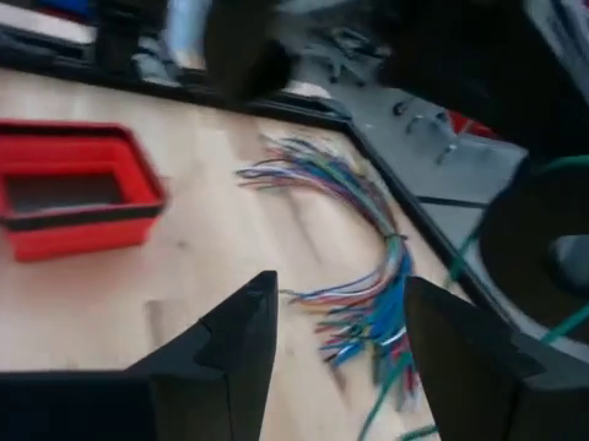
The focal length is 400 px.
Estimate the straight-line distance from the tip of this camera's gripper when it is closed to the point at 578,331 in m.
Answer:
0.076

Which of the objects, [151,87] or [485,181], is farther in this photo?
[485,181]

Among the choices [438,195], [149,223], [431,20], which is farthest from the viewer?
[438,195]

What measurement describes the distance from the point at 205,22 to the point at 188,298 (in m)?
0.260

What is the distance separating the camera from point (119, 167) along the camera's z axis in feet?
1.224

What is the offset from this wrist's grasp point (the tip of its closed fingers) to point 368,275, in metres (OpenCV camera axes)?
(0.065, 0.039, 0.308)

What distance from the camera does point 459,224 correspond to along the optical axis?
2336 mm

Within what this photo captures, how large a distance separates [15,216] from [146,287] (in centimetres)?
10.1

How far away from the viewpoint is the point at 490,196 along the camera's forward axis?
9.395 feet

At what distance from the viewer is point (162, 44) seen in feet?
1.821

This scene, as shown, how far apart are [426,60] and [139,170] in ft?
0.931

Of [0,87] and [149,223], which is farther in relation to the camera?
[0,87]

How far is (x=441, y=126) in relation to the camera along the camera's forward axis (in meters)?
3.140

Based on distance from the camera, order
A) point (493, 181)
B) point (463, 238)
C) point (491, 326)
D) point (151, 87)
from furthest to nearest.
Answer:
point (493, 181), point (463, 238), point (151, 87), point (491, 326)

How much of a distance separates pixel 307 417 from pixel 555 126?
9.61 inches

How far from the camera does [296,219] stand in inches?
17.65

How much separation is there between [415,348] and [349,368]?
0.250 metres

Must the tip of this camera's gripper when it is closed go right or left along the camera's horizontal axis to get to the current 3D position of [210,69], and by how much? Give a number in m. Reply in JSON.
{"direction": "left", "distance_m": 0.034}

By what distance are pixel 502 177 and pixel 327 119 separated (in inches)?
124.61

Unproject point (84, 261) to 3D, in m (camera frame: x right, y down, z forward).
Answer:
(-0.161, 0.031, 0.307)

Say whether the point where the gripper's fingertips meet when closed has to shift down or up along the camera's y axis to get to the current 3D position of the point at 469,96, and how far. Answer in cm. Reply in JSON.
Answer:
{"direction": "up", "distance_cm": 6.0}

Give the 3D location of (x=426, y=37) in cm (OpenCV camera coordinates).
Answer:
(3.8, -5.3, 11.3)

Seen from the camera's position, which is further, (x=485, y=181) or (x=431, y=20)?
(x=485, y=181)

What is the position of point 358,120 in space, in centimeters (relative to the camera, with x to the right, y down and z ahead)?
(49.0, -75.8, 299.9)

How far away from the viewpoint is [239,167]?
48.6cm

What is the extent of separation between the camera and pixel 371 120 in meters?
3.097

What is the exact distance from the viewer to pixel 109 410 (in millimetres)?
35
